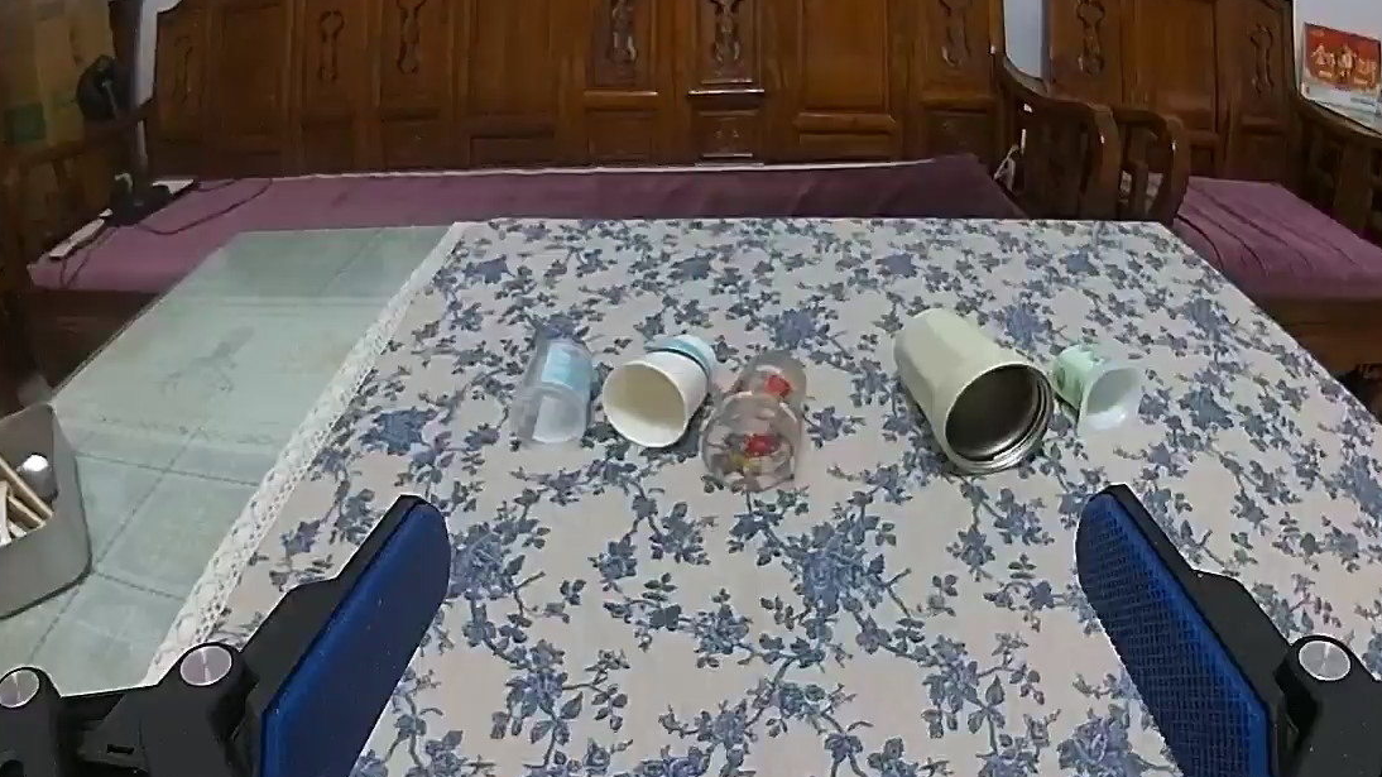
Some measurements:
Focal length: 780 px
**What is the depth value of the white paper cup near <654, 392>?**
573 millimeters.

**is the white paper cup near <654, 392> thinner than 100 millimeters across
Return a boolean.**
true

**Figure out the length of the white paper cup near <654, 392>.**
93 millimeters or so.

